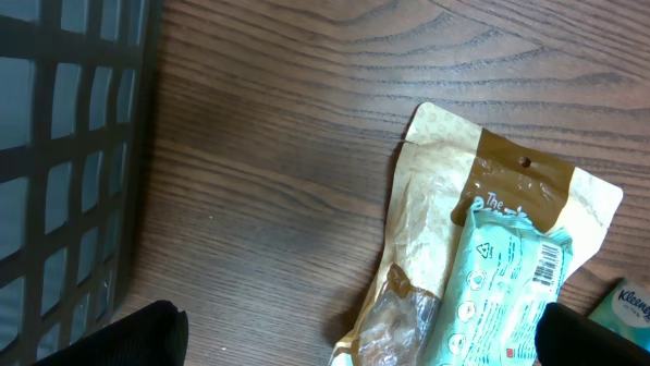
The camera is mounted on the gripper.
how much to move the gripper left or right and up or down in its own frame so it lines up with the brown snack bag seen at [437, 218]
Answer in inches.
Right 2.1 in, down 1.3 in.
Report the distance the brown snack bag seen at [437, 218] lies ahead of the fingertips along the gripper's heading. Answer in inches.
~4.5 in.
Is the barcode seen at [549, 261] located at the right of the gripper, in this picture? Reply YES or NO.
YES.
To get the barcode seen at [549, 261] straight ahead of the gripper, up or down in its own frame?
Down.
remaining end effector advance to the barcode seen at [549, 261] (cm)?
~10.4 cm.
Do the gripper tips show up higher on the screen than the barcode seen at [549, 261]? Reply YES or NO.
NO.
